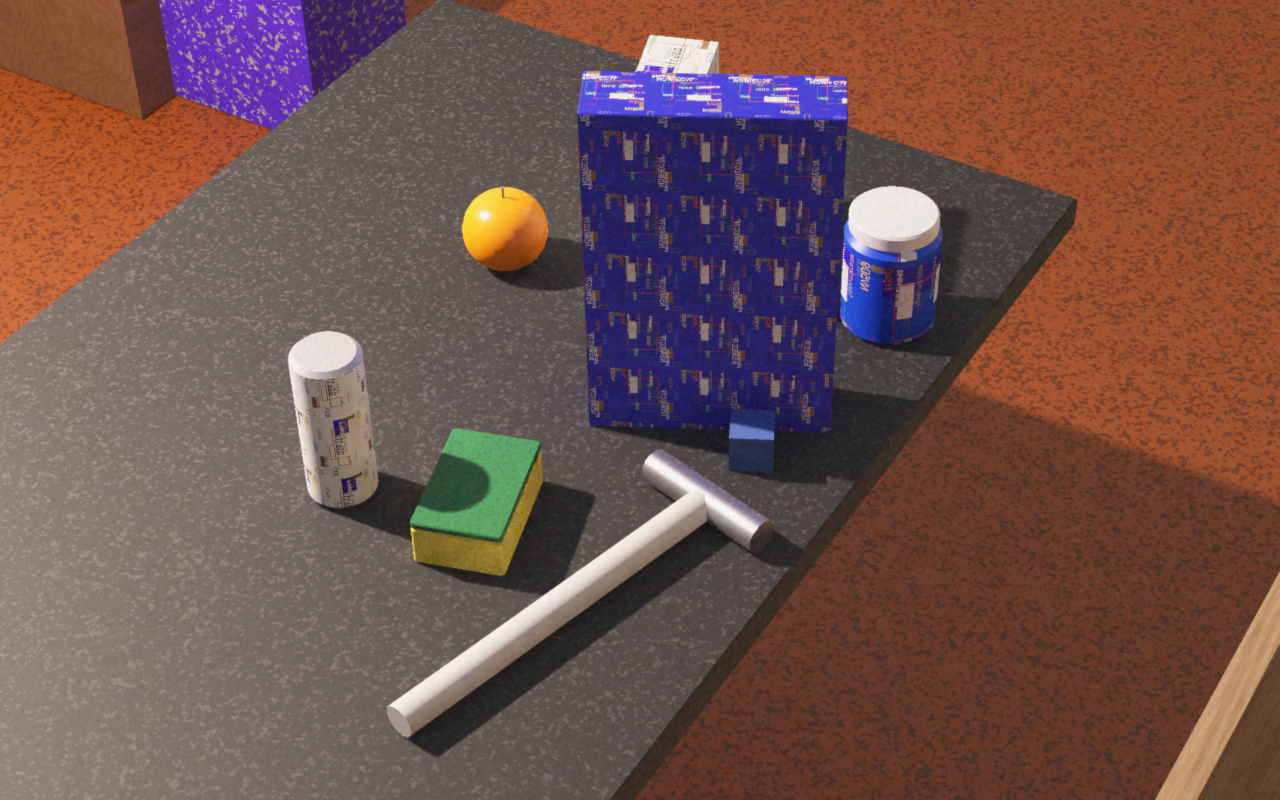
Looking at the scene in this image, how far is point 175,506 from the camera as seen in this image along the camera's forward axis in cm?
168.4

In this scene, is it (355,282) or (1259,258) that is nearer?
(355,282)

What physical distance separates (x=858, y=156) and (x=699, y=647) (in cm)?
61.2

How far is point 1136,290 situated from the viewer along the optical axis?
2945mm

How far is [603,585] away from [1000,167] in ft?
5.638

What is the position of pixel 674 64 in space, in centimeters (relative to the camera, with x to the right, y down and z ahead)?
(2.8, -27.3, 182.9)

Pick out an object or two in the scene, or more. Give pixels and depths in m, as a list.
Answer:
- sponge (477, 502): 1.624 m
- can (334, 419): 1.617 m

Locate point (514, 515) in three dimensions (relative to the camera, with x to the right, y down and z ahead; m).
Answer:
(-0.091, 0.083, 1.625)

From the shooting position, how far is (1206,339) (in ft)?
9.409

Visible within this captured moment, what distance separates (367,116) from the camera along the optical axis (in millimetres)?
2074

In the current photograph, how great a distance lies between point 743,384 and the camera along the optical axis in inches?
67.24

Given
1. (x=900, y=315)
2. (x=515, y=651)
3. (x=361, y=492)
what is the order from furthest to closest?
(x=900, y=315) > (x=361, y=492) > (x=515, y=651)

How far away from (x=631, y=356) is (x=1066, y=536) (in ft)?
3.453

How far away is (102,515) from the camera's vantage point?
66.05 inches

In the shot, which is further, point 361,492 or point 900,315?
point 900,315

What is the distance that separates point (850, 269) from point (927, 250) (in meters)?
0.064

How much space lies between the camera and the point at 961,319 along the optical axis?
183.8 centimetres

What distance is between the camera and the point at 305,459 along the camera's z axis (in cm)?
165.9
